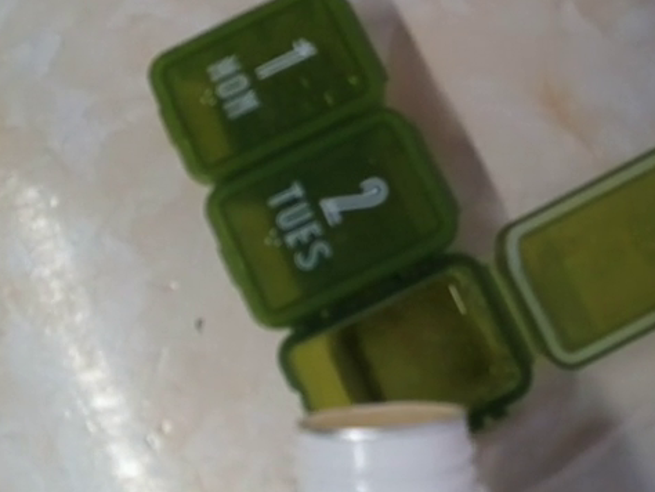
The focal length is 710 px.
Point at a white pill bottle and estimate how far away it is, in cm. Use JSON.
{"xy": [387, 474], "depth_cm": 7.9}
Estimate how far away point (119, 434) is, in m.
0.14
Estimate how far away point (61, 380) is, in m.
0.14
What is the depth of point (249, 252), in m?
0.12
